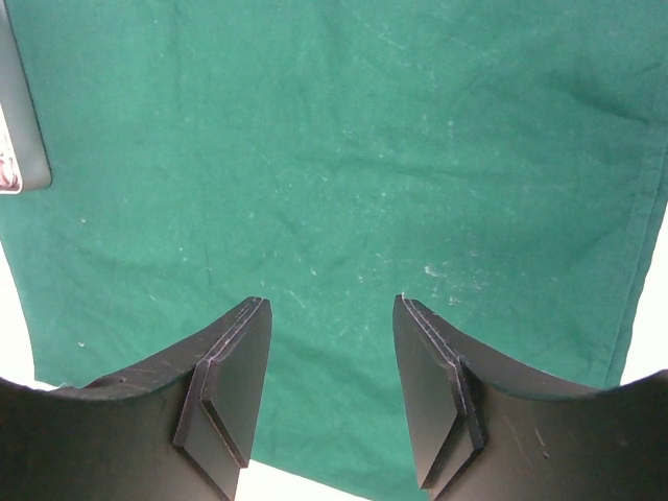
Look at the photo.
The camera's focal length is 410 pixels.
Looking at the point at (483, 388) and the point at (114, 352), what sits nearer the lens is the point at (483, 388).
Measured from the camera, the point at (217, 406) is 86 millimetres away.
Given the point at (48, 354) and the point at (309, 37), the farther one from the lens is the point at (48, 354).
Of the two, the point at (391, 200) and the point at (48, 375), the one nearest the camera is the point at (391, 200).
The Euclidean distance from the point at (217, 406) to the point at (48, 354) measures 529 millimetres.
The Euclidean distance from the point at (114, 352) to the point at (483, 388) measures 465 millimetres.
